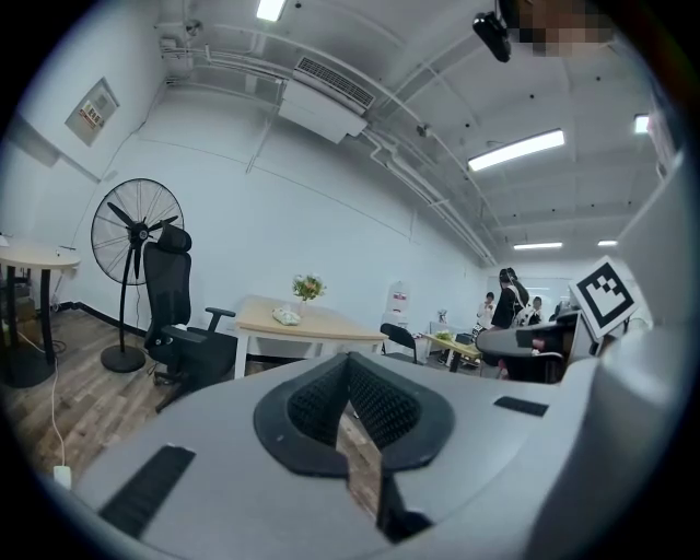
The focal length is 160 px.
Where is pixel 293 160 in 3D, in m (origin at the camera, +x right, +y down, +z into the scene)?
(-0.667, -1.412, 1.707)

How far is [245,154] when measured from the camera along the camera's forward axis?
1421 mm

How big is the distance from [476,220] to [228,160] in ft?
16.394

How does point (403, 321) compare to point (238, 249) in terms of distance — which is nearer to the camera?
point (238, 249)

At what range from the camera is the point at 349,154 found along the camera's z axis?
209.0cm

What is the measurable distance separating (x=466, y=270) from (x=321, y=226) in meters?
4.130

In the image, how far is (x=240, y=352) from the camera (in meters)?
0.702

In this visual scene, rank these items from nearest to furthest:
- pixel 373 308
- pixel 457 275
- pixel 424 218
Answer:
pixel 373 308
pixel 424 218
pixel 457 275

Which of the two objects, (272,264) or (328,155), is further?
(328,155)

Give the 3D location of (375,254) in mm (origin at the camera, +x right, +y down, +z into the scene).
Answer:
(386, -317, 2327)

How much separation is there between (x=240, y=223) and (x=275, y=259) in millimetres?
526

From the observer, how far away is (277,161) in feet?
5.287

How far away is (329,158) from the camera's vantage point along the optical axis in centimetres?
194.0

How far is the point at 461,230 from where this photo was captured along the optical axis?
291.9 centimetres

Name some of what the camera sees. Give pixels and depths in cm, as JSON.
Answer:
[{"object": "pack", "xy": [286, 316], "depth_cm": 86.8}]

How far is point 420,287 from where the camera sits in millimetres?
2873

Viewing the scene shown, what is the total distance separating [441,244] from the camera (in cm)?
324.1

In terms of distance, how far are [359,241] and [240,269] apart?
1474 millimetres
